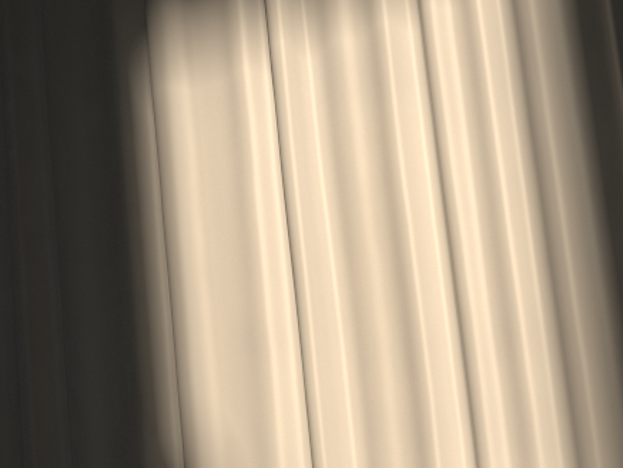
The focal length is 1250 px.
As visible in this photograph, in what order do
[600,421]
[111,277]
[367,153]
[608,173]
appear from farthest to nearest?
[111,277]
[367,153]
[608,173]
[600,421]

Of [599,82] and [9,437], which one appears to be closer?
[599,82]

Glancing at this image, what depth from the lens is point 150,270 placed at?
5448mm

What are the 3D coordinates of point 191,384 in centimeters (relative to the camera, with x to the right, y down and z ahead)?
(-49, 60, 511)

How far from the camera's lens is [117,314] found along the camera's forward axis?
214 inches

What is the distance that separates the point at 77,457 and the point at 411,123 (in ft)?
6.35

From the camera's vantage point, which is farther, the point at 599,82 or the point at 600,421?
the point at 599,82

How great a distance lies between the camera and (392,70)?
512 cm

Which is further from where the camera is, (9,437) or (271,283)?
(9,437)

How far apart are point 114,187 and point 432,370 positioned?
1710 mm

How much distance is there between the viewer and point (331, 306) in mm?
5003

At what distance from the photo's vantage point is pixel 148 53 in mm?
5678

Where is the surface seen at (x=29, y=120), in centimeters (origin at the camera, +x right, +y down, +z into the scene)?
(-125, -48, 597)

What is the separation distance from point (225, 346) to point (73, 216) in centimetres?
97

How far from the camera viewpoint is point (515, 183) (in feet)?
15.7

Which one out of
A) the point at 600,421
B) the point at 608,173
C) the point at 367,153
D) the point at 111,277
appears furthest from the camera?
the point at 111,277

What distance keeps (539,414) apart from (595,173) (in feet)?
2.99

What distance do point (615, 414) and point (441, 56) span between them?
5.17ft

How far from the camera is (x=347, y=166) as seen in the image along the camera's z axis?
5104mm

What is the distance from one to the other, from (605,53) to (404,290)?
114cm

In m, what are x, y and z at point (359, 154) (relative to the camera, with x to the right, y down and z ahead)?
(0.19, -0.30, 5.10)

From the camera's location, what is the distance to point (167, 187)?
5.43 metres

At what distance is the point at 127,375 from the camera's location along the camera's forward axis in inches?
208
